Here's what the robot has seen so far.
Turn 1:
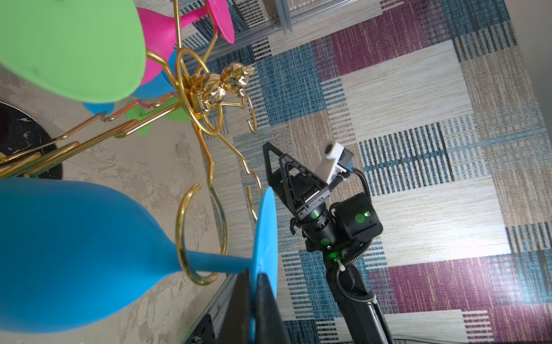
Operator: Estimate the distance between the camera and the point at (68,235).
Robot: Approx. 4.2 in.
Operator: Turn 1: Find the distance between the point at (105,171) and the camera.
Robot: Approx. 15.7 in.
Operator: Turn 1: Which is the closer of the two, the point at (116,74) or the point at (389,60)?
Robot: The point at (116,74).
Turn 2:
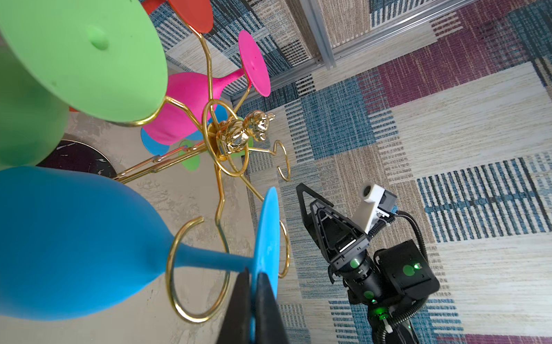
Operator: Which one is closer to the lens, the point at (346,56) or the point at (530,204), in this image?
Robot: The point at (530,204).
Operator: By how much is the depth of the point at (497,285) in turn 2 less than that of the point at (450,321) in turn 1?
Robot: 4.8 in.
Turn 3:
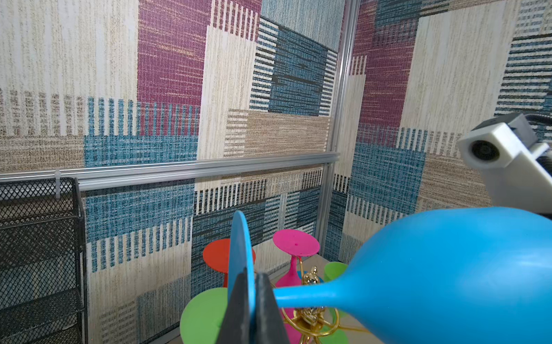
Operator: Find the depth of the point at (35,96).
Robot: Approx. 11.8 in.
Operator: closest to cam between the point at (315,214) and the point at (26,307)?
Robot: The point at (26,307).
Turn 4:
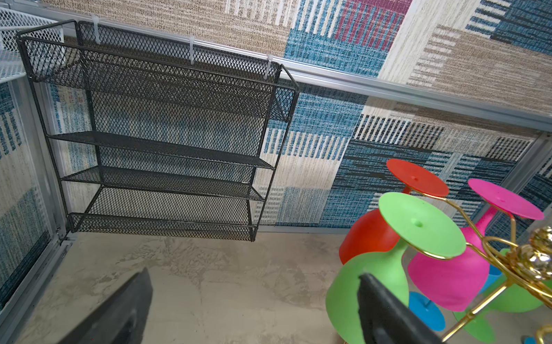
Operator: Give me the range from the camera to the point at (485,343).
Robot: Approx. 21.1 in.
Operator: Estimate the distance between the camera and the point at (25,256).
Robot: Approx. 16.2 in.
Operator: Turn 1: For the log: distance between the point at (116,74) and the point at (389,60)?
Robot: Approx. 31.0 in.
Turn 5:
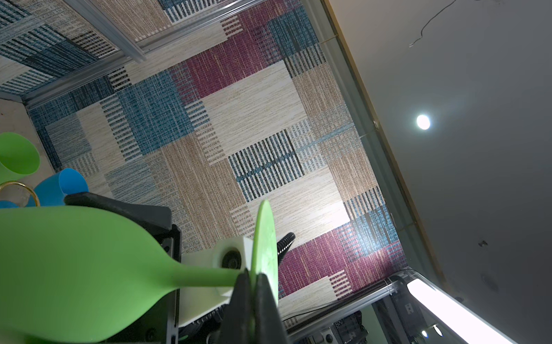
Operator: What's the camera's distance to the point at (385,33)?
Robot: Approx. 79.2 in.
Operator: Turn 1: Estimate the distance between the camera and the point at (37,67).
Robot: Approx. 2.1 in.
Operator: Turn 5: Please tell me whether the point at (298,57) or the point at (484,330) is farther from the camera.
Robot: The point at (298,57).
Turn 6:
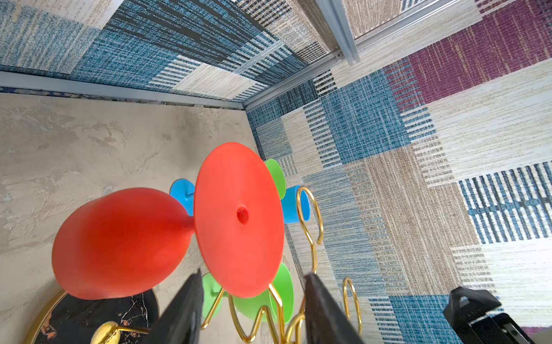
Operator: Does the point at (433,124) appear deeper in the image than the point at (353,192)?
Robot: No.
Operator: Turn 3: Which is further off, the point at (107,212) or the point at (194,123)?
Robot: The point at (194,123).
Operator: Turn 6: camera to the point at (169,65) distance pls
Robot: Approx. 17.1 in.
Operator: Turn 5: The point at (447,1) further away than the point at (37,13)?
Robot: Yes.
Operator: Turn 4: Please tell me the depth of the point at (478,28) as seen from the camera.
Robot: Approx. 19.5 in.
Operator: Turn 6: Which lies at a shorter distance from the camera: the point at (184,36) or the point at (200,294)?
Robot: The point at (200,294).
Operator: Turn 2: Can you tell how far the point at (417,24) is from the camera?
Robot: Approx. 27.0 in.
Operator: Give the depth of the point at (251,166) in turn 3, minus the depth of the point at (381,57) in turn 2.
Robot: -5.2 in.
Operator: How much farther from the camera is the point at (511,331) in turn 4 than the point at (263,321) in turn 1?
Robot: 20.0 in.
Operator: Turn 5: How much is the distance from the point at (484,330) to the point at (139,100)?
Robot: Approx. 42.7 in.
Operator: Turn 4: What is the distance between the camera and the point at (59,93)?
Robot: Approx. 14.8 in.
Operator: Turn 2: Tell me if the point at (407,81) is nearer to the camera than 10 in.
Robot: No.
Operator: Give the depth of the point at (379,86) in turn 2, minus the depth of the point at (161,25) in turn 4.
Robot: 14.4 in.
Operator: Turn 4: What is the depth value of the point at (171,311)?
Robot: Approx. 15.9 in.
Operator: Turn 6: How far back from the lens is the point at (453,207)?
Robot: Approx. 26.3 in.
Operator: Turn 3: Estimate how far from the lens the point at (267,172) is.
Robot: Approx. 28.4 in.
